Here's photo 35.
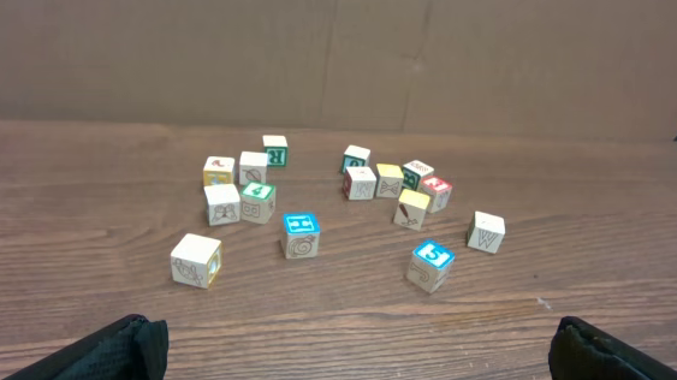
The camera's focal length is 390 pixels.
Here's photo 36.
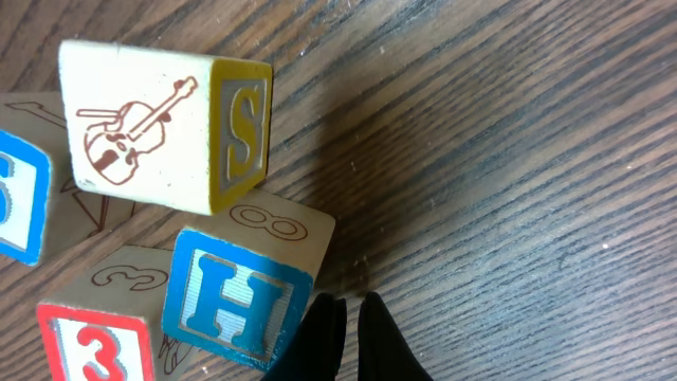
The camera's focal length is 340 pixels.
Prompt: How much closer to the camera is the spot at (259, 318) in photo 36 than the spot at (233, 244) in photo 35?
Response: 299 millimeters

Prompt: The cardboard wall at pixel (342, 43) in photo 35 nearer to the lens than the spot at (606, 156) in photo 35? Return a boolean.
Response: true

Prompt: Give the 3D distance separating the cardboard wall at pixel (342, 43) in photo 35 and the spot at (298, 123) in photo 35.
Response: 140 millimeters

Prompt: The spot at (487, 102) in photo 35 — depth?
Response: 698 millimeters

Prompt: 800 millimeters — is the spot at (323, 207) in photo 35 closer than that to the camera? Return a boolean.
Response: true

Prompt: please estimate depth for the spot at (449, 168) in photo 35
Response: 582 millimeters

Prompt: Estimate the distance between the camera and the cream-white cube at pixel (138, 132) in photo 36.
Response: 64 millimeters

